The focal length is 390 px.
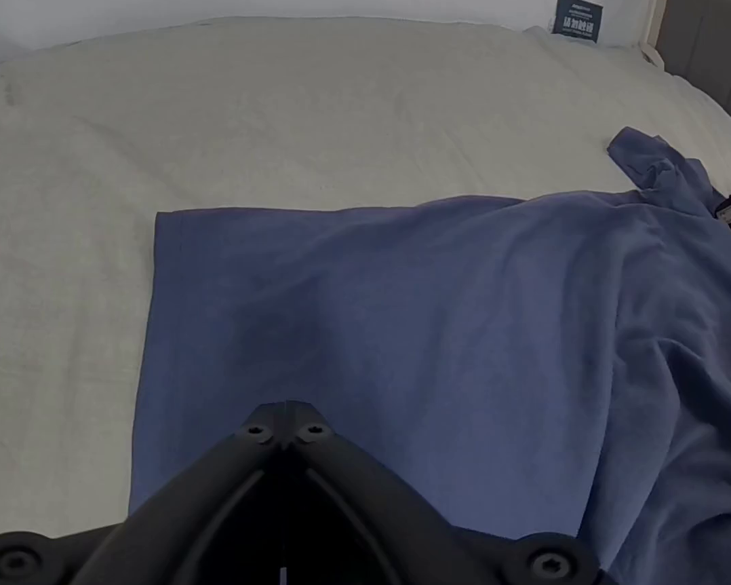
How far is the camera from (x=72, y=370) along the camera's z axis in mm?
168

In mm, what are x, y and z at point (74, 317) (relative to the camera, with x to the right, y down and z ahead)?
(-171, 21, 186)

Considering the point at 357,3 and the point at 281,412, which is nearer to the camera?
the point at 281,412

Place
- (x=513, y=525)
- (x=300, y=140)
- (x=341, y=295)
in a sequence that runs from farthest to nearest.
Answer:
(x=300, y=140) → (x=341, y=295) → (x=513, y=525)

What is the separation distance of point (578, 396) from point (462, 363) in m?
0.075

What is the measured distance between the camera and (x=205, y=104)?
0.350 meters

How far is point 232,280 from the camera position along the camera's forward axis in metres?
0.214

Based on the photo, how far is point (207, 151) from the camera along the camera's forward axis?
0.296m

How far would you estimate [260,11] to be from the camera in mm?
689

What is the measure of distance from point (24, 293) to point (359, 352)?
0.221m

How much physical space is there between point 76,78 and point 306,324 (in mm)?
550

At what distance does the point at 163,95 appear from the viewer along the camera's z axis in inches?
14.33

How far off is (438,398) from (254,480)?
5.15 inches

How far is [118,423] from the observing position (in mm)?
159

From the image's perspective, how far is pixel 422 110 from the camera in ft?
1.263

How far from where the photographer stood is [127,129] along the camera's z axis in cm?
30.9

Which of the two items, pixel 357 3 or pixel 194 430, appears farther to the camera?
pixel 357 3

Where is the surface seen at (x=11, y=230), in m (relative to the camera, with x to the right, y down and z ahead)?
(-0.278, -0.040, 0.214)

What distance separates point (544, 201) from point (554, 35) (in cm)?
80.9

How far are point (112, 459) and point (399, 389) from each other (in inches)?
5.74

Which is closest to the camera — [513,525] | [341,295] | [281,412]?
[281,412]

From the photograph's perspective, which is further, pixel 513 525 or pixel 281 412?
pixel 513 525

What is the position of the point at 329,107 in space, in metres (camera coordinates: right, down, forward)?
(-0.032, -0.190, 0.366)
